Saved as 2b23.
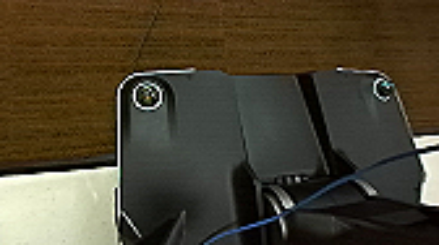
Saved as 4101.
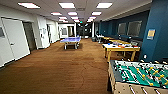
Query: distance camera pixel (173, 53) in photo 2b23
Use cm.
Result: 71.5cm.
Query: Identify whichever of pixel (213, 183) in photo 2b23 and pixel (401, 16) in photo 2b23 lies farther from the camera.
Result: Pixel (401, 16) in photo 2b23.
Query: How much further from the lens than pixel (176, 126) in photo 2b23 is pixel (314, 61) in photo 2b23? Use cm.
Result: 31.1cm.
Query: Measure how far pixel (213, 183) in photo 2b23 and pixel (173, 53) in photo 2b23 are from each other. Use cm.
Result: 45.0cm.
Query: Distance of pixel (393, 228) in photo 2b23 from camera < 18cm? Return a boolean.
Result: False
